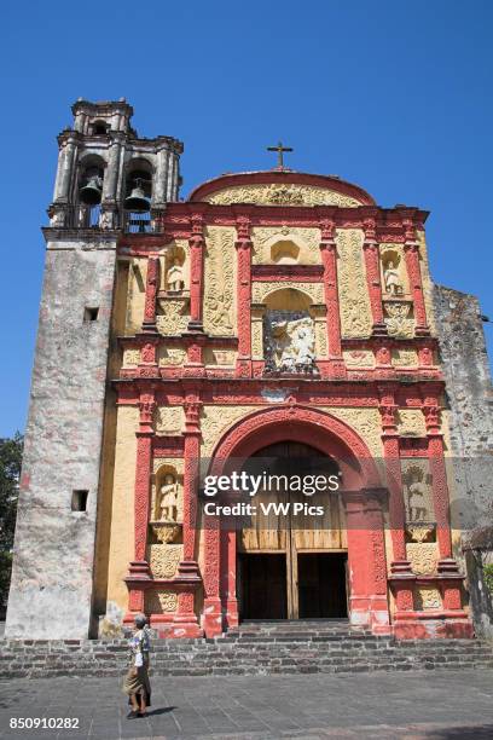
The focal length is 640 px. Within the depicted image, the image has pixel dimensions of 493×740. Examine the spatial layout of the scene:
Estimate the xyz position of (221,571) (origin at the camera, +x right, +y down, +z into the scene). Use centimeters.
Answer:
(-49, 394, 1260)

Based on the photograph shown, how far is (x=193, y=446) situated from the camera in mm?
13203

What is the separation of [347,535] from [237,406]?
348 centimetres

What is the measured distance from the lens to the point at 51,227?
47.7 ft

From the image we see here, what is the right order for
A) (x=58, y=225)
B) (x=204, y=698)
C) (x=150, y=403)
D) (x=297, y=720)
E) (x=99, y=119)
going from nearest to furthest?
(x=297, y=720), (x=204, y=698), (x=150, y=403), (x=58, y=225), (x=99, y=119)

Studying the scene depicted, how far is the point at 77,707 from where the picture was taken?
807 cm

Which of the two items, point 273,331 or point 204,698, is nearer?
point 204,698

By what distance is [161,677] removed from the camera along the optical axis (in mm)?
10633

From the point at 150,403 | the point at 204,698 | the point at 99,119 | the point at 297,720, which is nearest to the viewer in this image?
the point at 297,720

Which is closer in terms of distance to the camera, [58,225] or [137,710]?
[137,710]

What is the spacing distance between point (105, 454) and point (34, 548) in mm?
2239

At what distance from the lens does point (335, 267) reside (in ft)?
49.2

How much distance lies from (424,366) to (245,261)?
470 cm

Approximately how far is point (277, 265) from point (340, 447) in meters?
4.49

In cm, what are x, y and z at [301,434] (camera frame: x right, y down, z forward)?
(118, 139, 1384)

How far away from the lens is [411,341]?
14.4 metres

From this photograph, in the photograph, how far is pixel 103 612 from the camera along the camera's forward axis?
1208cm

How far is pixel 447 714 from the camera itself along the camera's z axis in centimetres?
738

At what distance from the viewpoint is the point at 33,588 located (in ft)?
38.5

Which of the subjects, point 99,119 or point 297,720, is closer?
point 297,720

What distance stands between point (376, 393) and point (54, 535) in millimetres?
7120

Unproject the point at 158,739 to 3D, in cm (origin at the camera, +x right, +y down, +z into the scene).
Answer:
(-87, 368, 640)

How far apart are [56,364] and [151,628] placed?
559 cm
